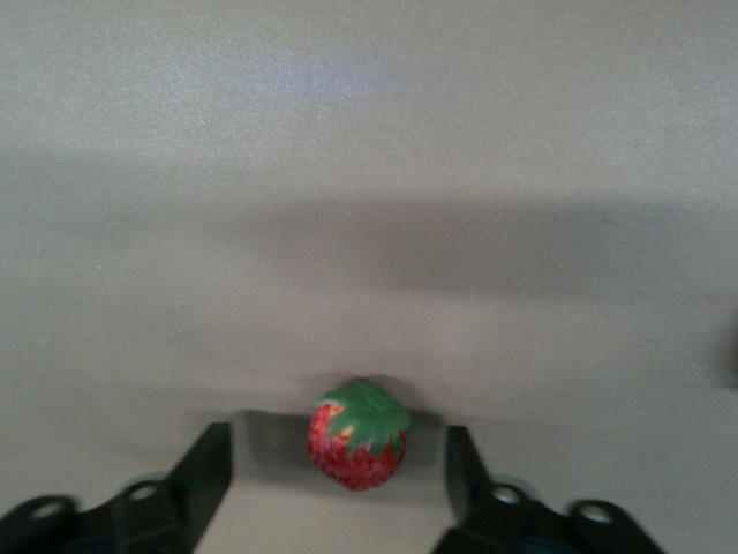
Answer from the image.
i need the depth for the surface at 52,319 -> 0.152 m
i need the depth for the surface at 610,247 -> 0.137 m
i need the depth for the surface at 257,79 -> 0.130 m
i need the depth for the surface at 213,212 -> 0.140 m
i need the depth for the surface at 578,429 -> 0.153 m
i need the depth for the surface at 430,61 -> 0.126 m
